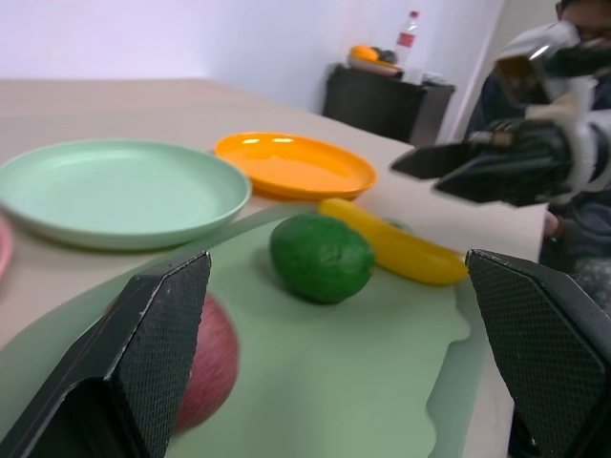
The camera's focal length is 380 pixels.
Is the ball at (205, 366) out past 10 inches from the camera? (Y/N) N.
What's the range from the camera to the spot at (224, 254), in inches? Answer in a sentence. The spot at (224, 254) sits about 11.0 inches away.
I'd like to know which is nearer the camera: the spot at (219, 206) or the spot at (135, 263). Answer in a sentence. The spot at (135, 263) is closer.
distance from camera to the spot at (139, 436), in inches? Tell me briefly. About 2.4 inches.
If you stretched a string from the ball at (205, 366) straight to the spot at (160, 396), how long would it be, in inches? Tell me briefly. roughly 2.8 inches
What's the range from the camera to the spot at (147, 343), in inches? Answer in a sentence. I'd say 2.6 inches.
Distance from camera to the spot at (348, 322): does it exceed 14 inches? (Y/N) N.
